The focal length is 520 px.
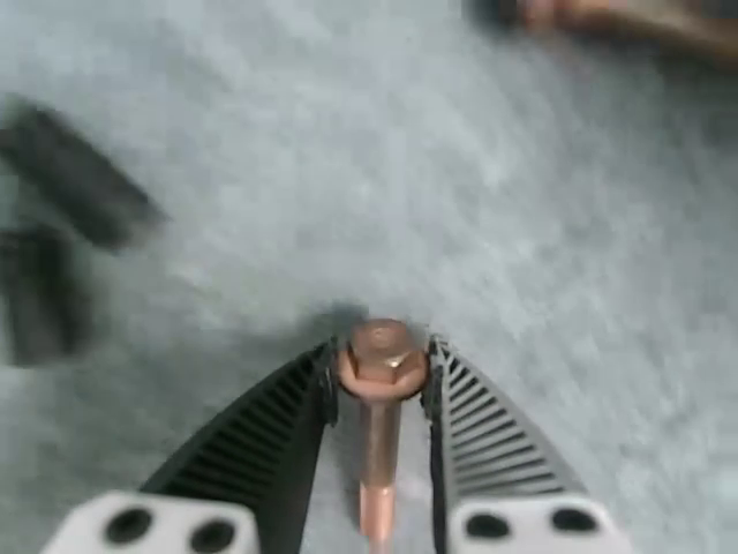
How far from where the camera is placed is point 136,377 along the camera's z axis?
15.3cm

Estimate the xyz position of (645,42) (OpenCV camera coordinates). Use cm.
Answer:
(5.9, -5.0, 11.1)

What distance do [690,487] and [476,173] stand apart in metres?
0.101

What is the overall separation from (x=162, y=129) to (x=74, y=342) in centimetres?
6.5

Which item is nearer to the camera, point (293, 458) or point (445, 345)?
point (293, 458)

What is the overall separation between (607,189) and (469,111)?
0.037 metres

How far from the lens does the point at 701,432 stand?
13.4 cm

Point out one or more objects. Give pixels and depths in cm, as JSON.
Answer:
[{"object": "copper bolt", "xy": [379, 398], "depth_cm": 11.6}]

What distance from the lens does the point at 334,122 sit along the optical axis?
0.125 m

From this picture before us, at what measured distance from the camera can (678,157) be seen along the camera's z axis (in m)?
0.117

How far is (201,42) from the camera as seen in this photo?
124 millimetres

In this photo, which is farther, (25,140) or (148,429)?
(148,429)

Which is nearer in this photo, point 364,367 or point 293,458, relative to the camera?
point 293,458

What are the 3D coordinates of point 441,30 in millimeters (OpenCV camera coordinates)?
(16, -55, 116)

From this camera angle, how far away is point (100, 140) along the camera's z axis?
134 mm

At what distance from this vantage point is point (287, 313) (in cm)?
14.1

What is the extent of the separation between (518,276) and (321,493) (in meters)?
0.086

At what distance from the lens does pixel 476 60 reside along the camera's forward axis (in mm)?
117
